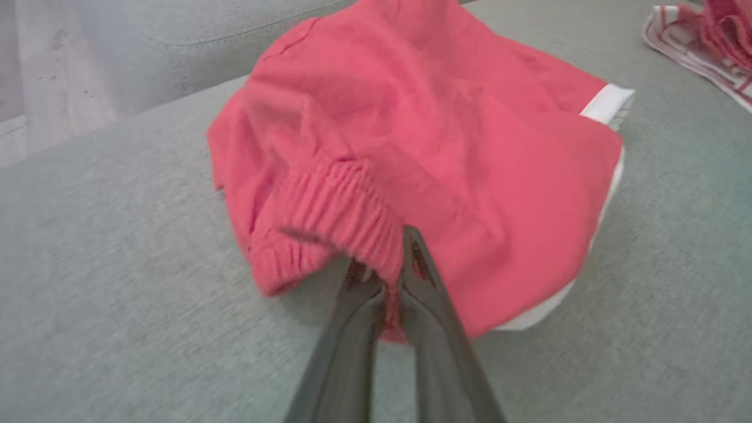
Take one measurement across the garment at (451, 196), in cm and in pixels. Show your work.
Real size ~ 14.1 cm
Edge pixels: (246, 83), (579, 267)
Apparent size = sqrt((579 - 246)**2 + (267 - 83)**2) = 380 px
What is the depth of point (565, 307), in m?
0.15
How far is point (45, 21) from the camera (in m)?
1.07
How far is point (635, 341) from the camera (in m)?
0.15
